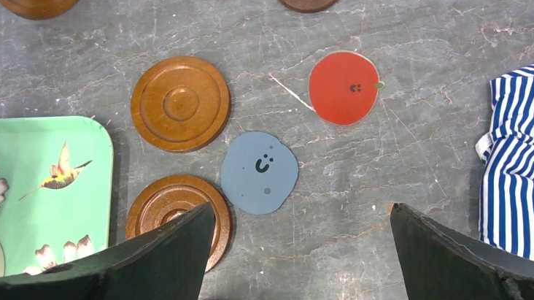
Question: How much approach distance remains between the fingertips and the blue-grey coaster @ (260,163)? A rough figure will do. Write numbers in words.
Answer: one hundred forty-one millimetres

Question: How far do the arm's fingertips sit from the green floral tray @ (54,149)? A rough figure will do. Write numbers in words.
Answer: three hundred forty-one millimetres

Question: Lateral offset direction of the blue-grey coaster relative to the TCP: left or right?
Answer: left

